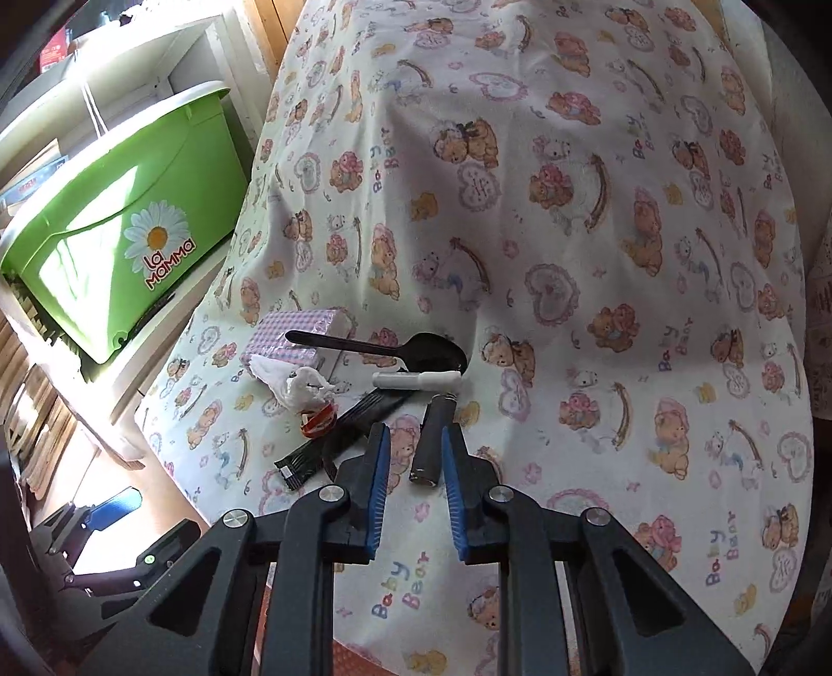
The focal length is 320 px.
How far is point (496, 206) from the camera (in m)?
0.16
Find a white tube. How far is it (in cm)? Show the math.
Position in the image: (431, 381)
Edge pixels: (372, 381), (460, 381)
Span in pixels = 460 - 372 = 88 px
True span ≈ 5.3 cm
Depth = focal length × true span / span in pixels = 320 × 5.3 / 88 = 19.3 cm
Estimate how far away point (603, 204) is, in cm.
13.2
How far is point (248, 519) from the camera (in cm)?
6.1
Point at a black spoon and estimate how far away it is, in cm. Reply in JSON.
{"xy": [423, 353], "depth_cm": 18.7}
